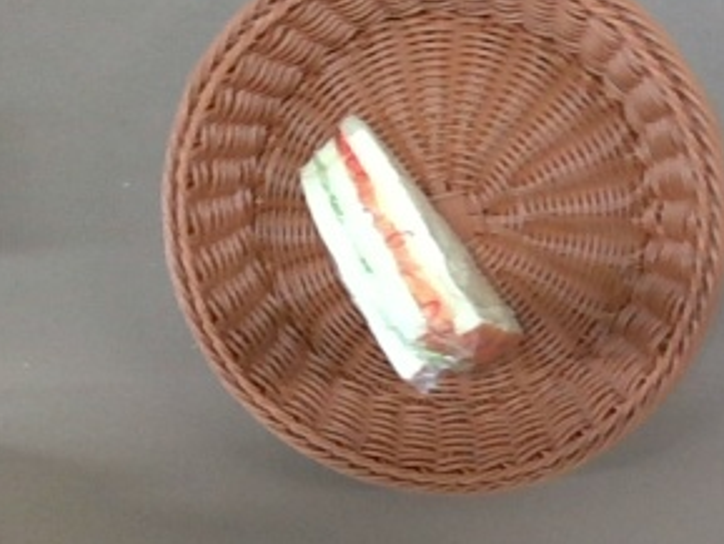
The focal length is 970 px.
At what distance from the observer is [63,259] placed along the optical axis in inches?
23.72

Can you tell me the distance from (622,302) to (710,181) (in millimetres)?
91

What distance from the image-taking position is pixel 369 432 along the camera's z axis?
1.833 feet

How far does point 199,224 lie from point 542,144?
18.9 cm

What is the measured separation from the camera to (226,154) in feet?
1.784

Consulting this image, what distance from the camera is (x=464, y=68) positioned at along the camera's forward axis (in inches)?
20.91

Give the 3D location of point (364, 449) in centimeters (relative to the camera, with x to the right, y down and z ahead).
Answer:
(0.2, 10.1, 55.0)

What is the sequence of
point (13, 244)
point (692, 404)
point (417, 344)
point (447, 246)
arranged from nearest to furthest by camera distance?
1. point (417, 344)
2. point (447, 246)
3. point (692, 404)
4. point (13, 244)

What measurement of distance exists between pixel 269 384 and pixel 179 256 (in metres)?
0.084

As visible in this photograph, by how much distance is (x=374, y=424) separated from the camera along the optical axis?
56.2cm

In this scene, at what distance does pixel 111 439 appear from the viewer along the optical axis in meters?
0.620

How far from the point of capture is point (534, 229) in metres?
0.540

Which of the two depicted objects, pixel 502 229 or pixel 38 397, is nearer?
pixel 502 229

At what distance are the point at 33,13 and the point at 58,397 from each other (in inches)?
8.68

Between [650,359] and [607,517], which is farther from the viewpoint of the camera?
[607,517]

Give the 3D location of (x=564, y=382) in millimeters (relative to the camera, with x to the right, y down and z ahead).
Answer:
(117, 63, 547)

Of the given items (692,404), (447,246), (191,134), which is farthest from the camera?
(692,404)

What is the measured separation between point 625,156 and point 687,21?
0.079m

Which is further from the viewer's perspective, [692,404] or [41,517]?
[41,517]

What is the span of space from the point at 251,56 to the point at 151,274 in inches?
5.95

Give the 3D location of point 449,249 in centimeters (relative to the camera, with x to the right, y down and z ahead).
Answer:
(4.4, -1.1, 48.3)

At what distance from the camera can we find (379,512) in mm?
601

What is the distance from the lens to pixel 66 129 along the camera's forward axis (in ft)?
1.927
